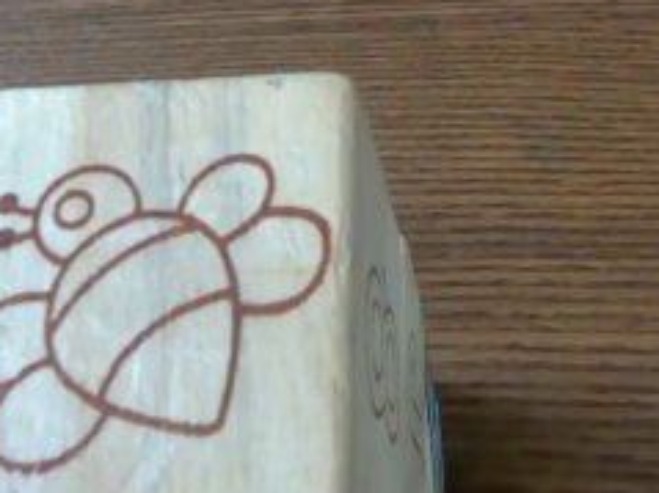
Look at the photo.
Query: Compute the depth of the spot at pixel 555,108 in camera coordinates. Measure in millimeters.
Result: 160 millimeters, roughly.
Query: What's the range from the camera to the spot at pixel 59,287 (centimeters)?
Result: About 6.4 centimeters.
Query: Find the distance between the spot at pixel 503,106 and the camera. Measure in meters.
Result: The spot at pixel 503,106 sits about 0.162 meters away.
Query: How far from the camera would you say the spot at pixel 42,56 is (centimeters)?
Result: Estimated at 18.5 centimeters.
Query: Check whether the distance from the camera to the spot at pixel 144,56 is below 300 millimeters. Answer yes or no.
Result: yes
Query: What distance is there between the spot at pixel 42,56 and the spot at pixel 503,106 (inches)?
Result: approx 3.6 inches
